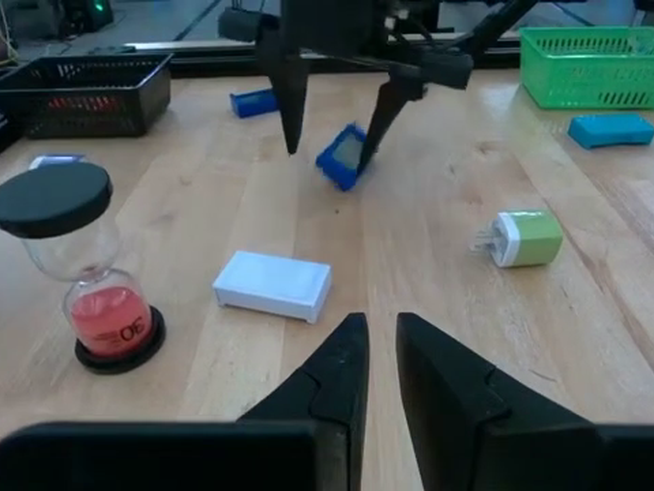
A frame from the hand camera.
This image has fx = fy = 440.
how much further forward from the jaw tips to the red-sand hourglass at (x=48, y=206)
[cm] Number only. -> 6.8
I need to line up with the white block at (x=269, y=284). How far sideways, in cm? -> left 4.9
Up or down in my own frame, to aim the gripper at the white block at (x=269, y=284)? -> down
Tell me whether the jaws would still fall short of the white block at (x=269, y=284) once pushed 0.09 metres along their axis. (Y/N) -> Y.
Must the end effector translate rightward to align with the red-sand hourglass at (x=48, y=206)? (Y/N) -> N.
